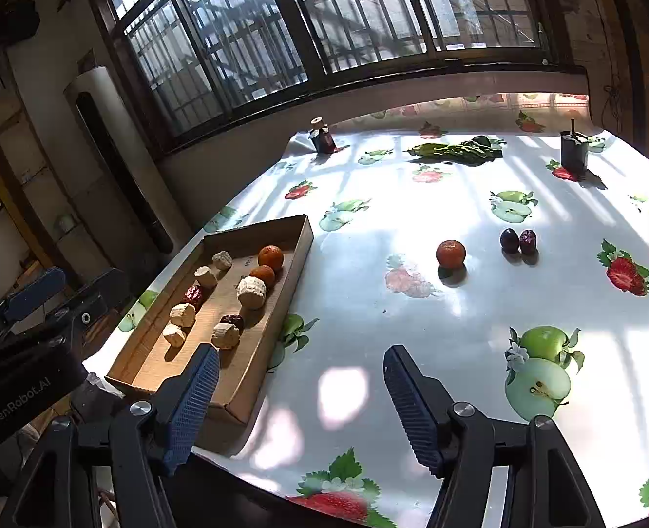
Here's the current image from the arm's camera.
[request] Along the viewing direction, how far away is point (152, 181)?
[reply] 175.3 centimeters
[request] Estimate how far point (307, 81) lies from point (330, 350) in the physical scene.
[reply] 156.8 centimeters
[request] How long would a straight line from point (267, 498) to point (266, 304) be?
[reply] 22.4 centimeters
